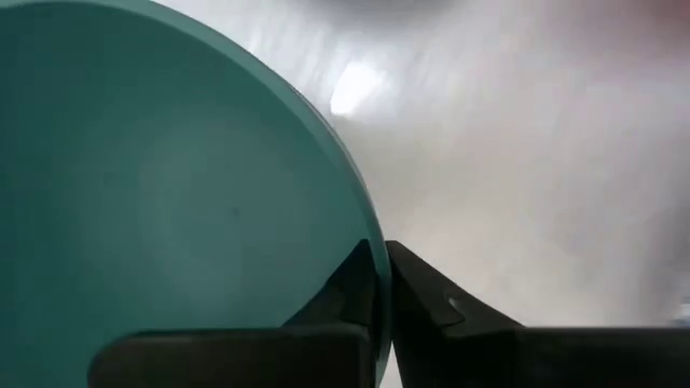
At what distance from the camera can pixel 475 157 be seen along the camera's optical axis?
8.49 inches

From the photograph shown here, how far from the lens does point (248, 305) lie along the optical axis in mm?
137

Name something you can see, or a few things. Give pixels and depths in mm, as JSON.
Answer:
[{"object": "teal bowl", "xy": [163, 205], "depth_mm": 135}]

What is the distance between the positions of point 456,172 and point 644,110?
4.41 inches

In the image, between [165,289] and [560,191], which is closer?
[165,289]

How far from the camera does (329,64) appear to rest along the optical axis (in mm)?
220

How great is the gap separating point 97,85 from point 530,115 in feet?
0.703

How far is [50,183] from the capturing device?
0.124 meters

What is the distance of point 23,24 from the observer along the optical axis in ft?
0.290

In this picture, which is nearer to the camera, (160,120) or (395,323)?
(395,323)

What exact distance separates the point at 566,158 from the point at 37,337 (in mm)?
270

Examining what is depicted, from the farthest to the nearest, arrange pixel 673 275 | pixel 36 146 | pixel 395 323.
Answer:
pixel 673 275
pixel 36 146
pixel 395 323

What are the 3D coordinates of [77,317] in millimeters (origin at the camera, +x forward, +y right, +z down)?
(134, -105, 47)

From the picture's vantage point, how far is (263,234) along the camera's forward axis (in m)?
0.130

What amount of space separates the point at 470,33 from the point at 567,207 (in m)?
0.121

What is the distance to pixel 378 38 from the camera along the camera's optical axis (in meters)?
0.215

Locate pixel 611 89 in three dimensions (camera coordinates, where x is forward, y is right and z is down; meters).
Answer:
(0.202, 0.154, -0.063)

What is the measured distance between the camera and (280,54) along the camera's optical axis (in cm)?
22.3
